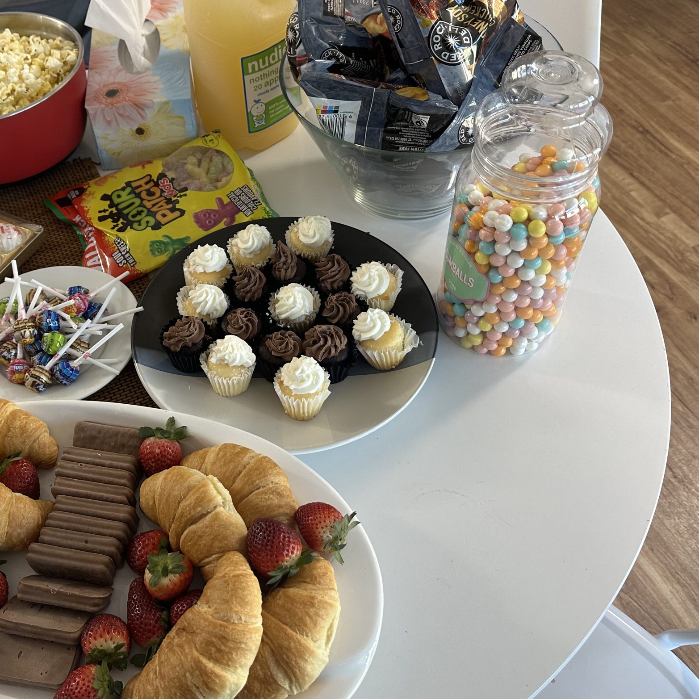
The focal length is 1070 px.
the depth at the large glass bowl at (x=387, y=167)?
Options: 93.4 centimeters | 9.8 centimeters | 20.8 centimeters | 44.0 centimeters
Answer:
93.4 centimeters
